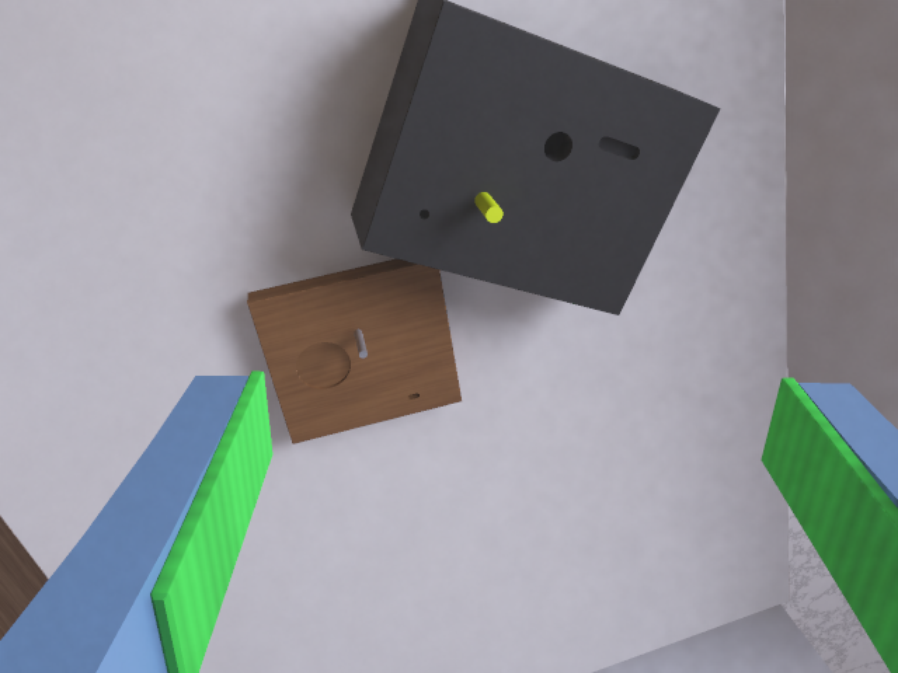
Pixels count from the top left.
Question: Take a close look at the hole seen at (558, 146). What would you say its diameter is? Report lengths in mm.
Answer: 17

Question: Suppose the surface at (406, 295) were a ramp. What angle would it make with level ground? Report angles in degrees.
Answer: 0

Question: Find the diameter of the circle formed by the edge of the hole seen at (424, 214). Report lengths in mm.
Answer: 6

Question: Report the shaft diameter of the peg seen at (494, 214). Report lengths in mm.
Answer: 10

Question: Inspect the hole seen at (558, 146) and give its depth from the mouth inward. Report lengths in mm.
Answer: 17

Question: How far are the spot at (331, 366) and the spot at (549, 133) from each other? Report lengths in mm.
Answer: 220

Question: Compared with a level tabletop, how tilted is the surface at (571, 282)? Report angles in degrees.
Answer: 0

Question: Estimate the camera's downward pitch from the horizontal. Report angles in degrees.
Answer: 59

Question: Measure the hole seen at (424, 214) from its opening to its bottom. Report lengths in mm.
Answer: 4

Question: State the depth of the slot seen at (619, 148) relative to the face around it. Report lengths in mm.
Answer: 6

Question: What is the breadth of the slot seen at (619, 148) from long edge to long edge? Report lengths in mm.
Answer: 8

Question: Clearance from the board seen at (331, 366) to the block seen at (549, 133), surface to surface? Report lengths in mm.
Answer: 9

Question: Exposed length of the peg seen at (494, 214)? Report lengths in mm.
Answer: 26

